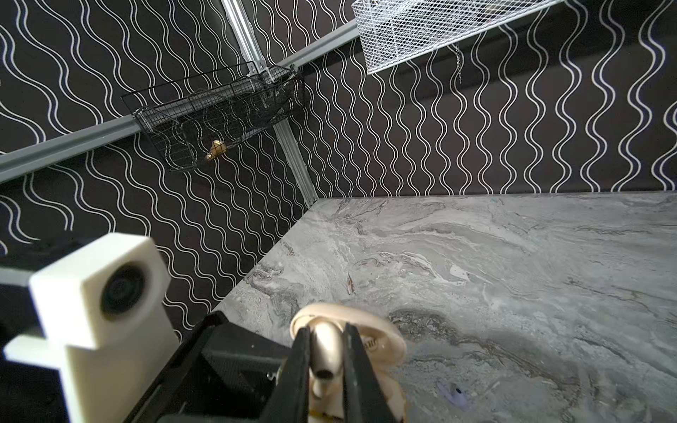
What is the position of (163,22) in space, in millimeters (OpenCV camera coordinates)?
(-360, -380, 521)

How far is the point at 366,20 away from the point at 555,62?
325 millimetres

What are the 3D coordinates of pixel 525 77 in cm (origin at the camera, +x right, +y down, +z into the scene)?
(36.0, -21.7, 42.4)

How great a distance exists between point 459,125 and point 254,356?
57.0 cm

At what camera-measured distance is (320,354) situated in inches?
3.38

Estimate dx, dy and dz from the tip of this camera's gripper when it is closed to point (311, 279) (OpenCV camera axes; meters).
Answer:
(-0.031, 0.097, 0.407)

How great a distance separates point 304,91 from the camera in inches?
26.82

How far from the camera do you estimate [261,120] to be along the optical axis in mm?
683

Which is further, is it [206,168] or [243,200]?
[243,200]

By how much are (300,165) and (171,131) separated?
394 millimetres

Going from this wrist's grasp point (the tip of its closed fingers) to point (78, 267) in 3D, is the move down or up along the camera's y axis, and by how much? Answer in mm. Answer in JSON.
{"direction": "up", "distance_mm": 30}

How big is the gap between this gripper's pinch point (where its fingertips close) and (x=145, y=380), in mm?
98

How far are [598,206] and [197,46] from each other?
87.4cm

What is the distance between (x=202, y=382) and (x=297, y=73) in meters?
0.669

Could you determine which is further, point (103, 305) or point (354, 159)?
point (354, 159)

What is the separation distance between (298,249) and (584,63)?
62.8cm

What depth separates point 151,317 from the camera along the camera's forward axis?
0.121 m

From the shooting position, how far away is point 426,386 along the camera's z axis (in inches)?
10.97

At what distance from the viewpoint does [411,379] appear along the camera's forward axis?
289 millimetres

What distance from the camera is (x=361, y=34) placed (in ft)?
1.363

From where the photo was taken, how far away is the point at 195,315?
57.4cm

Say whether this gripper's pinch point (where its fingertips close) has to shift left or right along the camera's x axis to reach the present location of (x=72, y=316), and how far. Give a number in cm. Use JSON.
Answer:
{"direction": "left", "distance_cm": 8.4}

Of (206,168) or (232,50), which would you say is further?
(232,50)

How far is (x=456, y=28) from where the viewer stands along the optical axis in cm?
34.3

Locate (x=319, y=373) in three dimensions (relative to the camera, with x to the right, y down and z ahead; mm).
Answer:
(-2, 56, 84)

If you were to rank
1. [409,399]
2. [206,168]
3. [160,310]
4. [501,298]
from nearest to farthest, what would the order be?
[160,310]
[409,399]
[501,298]
[206,168]

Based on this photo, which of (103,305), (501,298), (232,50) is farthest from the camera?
(232,50)
